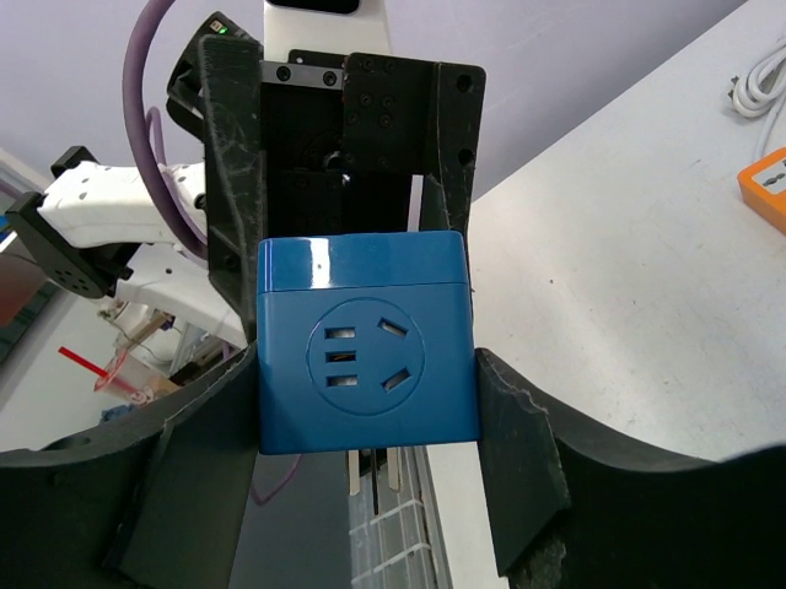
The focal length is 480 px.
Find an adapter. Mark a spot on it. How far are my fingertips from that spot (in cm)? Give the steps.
Where the fingertips would meet: at (373, 355), depth ~ 14.9 cm
Adapter: at (366, 361), depth ~ 12.6 cm
Ahead = object depth - fingertip depth = 12.6 - 14.9 = -2.3 cm
Right of the fingertips ~ -0.1 cm
Down from the fingertips ~ -0.1 cm
Straight-line distance = sqrt(ahead**2 + right**2 + down**2) = sqrt((-2.3)**2 + (-0.1)**2 + (-0.1)**2) = 2.3 cm
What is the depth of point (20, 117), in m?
0.680
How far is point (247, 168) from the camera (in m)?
0.177
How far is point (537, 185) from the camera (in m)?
0.693
